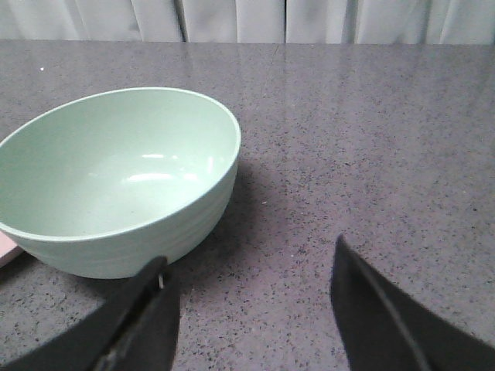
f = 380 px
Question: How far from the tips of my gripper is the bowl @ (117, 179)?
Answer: The bowl @ (117, 179) is 304 millimetres away.

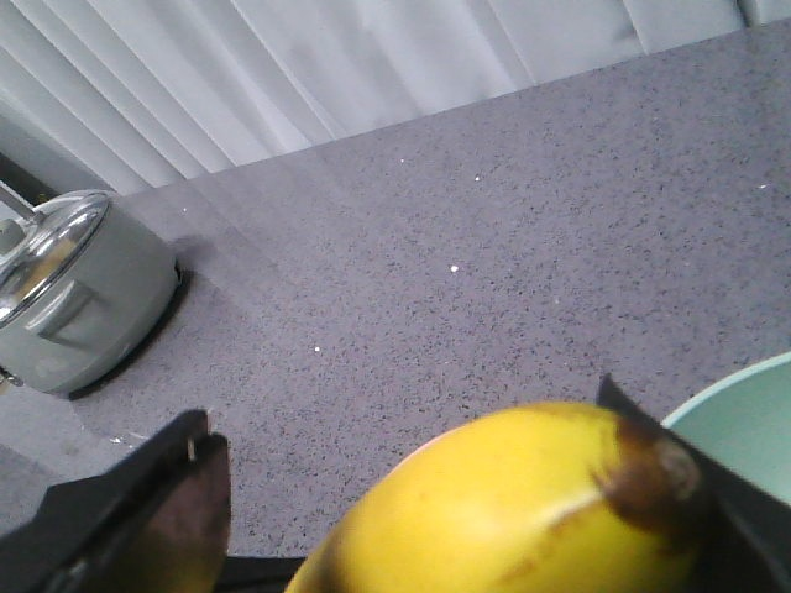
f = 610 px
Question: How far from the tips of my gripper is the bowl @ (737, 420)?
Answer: The bowl @ (737, 420) is 176 millimetres away.

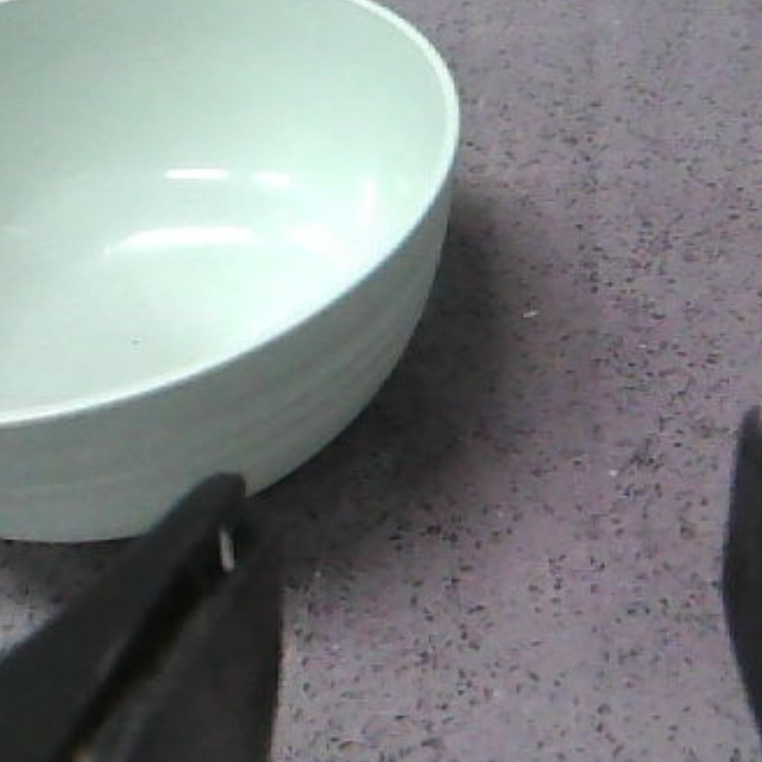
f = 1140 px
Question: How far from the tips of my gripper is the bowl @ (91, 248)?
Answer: The bowl @ (91, 248) is 304 millimetres away.

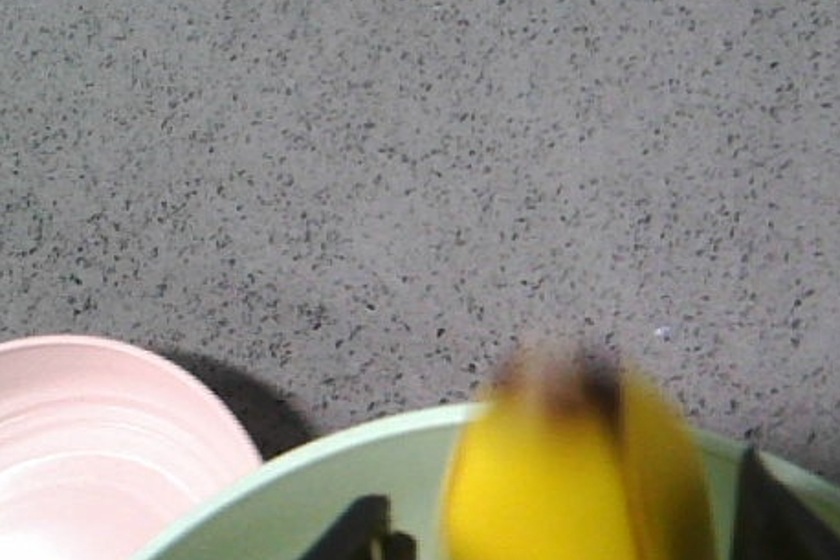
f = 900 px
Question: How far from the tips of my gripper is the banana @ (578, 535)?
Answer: The banana @ (578, 535) is 3 millimetres away.

